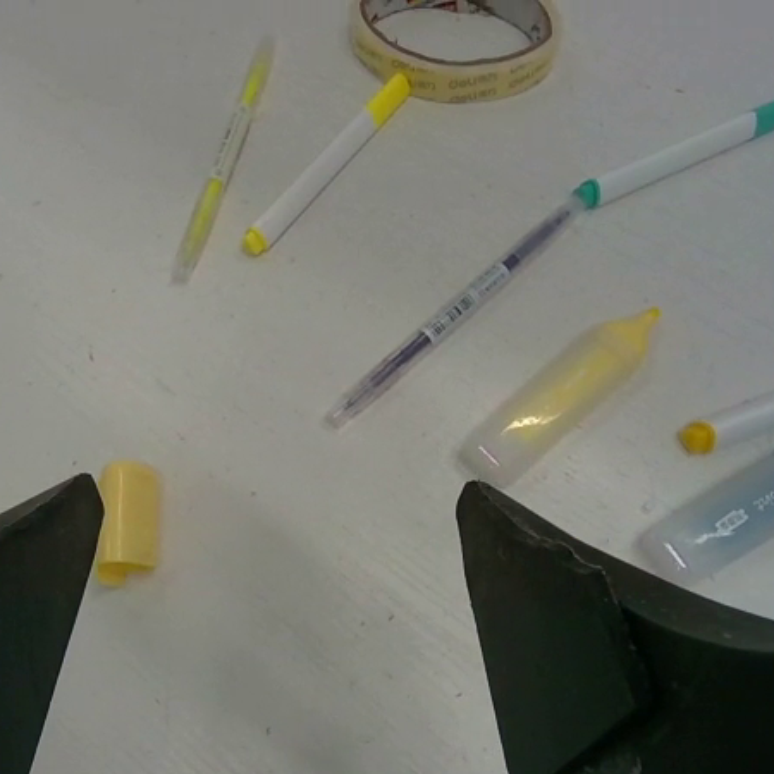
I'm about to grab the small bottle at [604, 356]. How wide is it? Close to 2.6 cm.
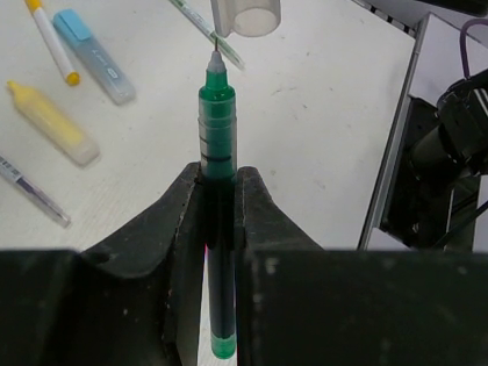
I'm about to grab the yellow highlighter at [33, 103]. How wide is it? Close to 2.5 cm.
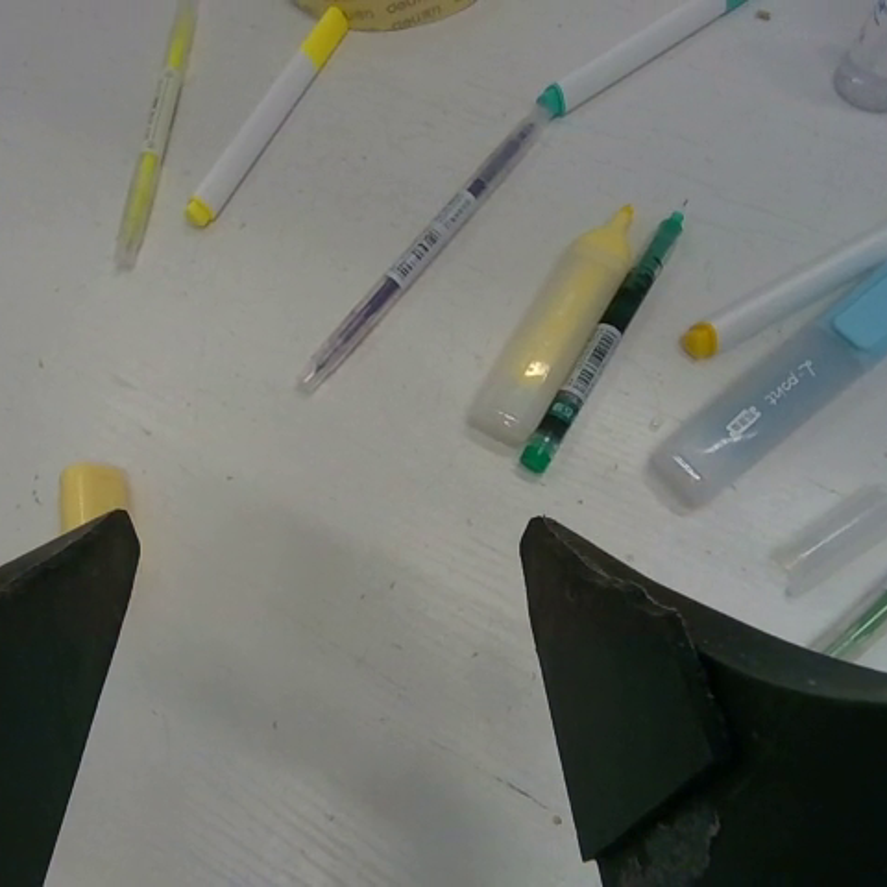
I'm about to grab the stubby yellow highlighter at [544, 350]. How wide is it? Close to 2.2 cm.
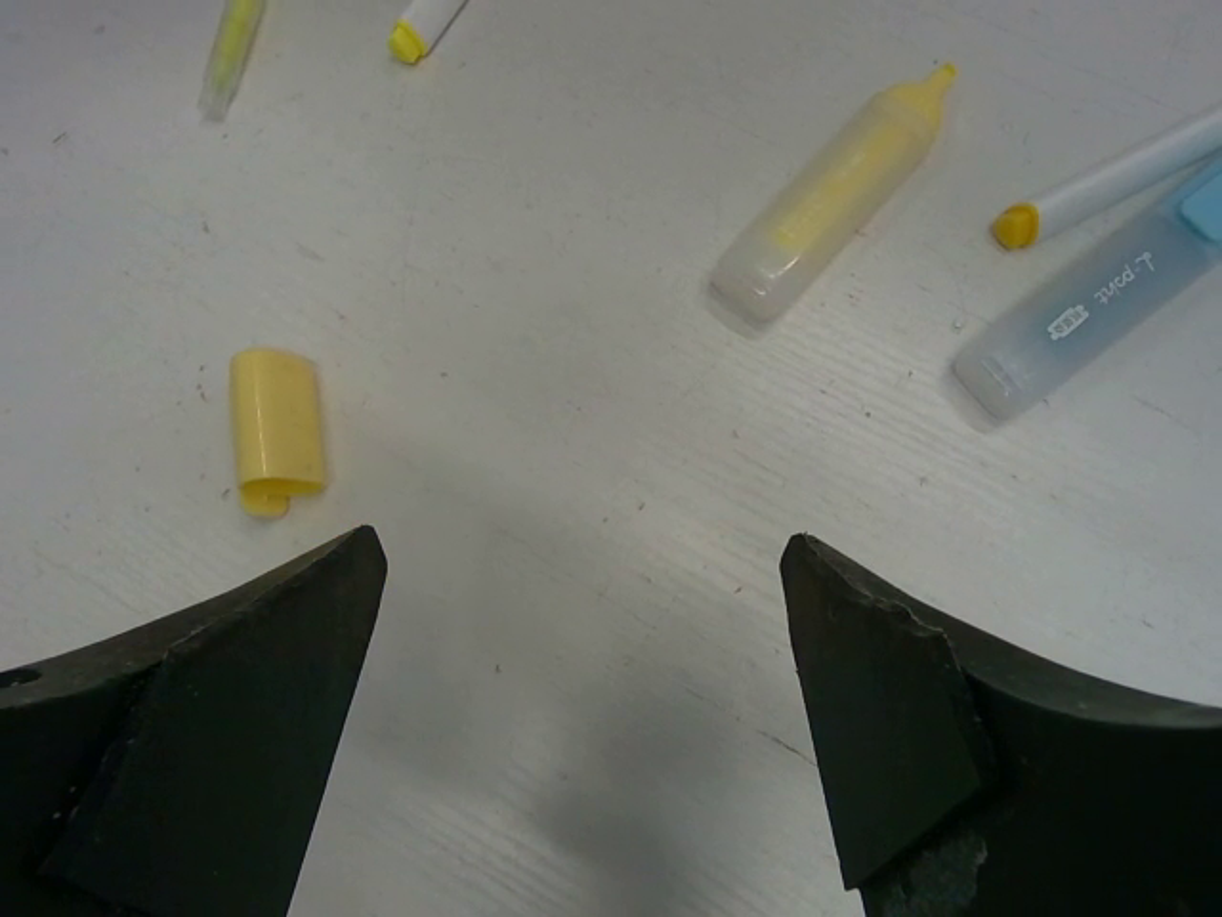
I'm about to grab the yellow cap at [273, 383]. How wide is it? Close to 2.2 cm.
